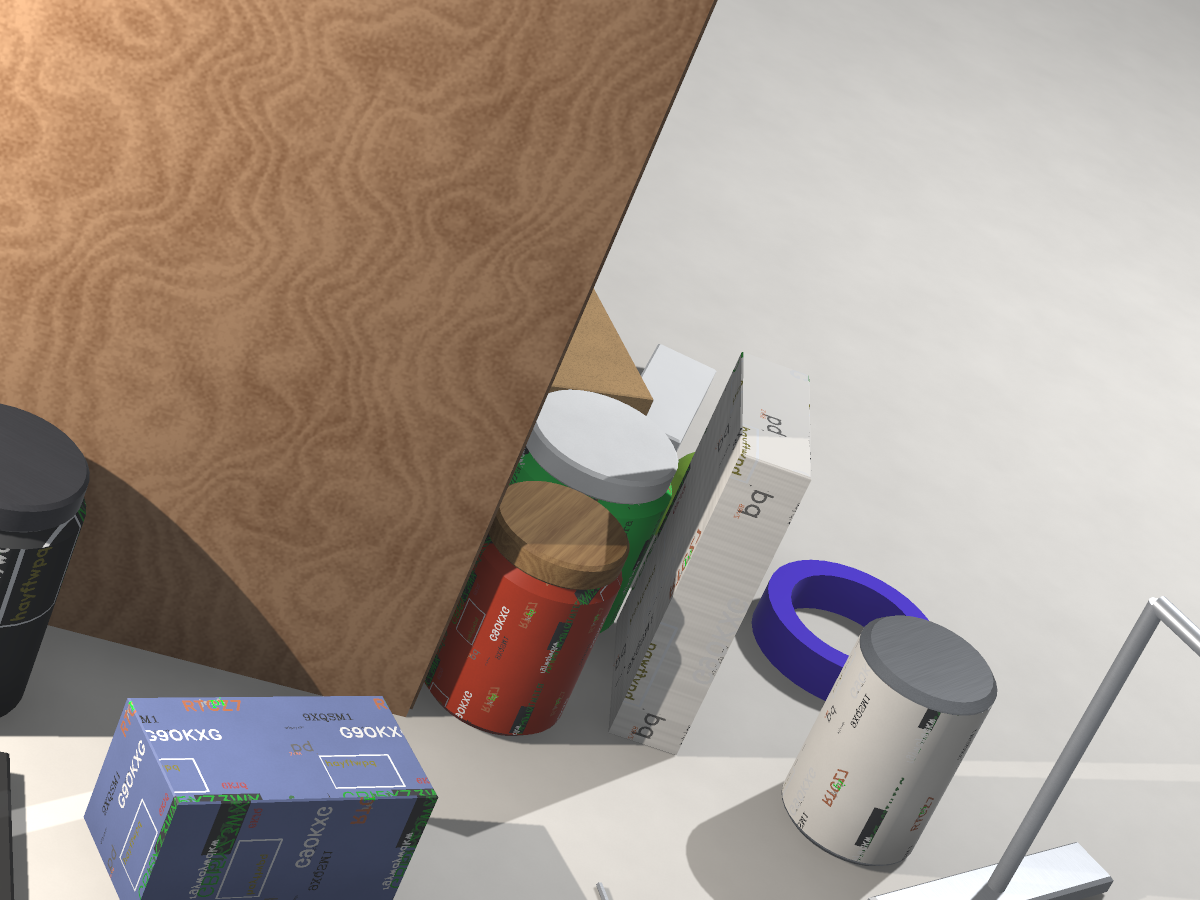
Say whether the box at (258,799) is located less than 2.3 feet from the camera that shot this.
nope

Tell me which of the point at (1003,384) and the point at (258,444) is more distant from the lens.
the point at (1003,384)

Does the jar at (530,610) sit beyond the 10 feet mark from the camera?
nope

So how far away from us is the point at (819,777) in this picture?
5.2 feet

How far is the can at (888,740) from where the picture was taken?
5.1 feet

